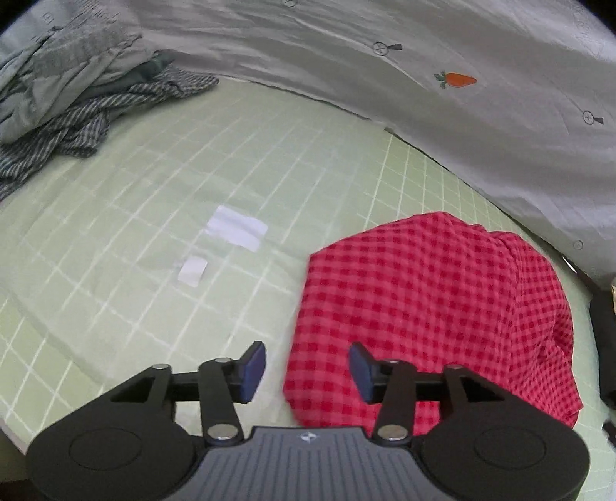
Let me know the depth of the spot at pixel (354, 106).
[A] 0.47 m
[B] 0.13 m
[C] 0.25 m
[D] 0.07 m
[A] 0.47 m
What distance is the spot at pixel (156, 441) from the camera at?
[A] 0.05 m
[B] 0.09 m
[A] 0.05 m
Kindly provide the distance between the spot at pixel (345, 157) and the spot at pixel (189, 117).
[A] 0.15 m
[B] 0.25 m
[B] 0.25 m
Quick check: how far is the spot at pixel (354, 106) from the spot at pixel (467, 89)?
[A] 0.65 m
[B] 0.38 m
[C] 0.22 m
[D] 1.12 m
[C] 0.22 m
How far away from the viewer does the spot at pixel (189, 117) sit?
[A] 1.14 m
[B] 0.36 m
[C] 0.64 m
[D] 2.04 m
[B] 0.36 m
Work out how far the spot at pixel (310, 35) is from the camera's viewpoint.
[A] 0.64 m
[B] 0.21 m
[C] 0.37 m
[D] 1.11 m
[C] 0.37 m
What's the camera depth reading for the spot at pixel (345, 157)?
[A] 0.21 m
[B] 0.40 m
[B] 0.40 m
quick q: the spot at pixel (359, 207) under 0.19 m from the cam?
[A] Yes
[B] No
[B] No
